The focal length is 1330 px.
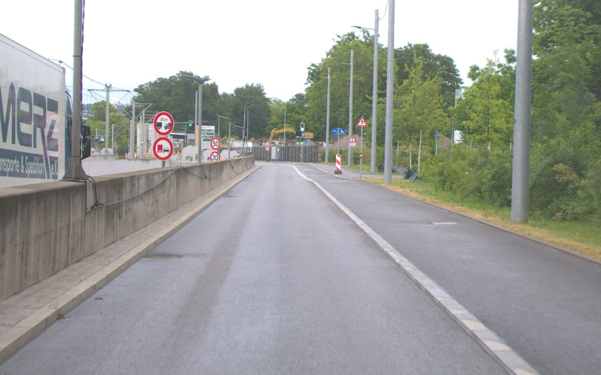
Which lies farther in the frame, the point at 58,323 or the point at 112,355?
the point at 58,323

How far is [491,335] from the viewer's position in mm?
10478

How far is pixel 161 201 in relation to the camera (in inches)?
979

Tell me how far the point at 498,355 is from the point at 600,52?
29591 millimetres

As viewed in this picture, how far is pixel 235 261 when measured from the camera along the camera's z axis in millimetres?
17291

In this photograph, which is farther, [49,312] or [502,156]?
[502,156]

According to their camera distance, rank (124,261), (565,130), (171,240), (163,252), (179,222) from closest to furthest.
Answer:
(124,261)
(163,252)
(171,240)
(179,222)
(565,130)

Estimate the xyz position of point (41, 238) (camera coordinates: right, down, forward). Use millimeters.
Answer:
(-2552, 502, 13136)

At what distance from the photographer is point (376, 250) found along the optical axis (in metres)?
19.3

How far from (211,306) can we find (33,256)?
1866mm

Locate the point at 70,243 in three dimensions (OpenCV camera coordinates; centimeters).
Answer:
(-256, 62, 1488)

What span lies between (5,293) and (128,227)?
8.49 m

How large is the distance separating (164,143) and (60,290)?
19.9 metres

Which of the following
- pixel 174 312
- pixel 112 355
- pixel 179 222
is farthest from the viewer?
pixel 179 222

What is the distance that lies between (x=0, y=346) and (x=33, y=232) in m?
3.59

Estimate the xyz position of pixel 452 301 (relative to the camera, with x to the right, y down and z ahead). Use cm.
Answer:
(146, 109, 1276)

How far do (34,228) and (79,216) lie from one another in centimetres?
264

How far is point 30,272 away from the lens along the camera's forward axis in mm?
12685

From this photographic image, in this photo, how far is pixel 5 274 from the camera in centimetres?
1159

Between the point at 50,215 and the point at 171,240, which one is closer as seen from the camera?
the point at 50,215

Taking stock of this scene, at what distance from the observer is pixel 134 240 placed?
1923cm

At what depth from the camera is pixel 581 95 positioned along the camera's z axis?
113ft

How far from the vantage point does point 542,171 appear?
93.0 ft
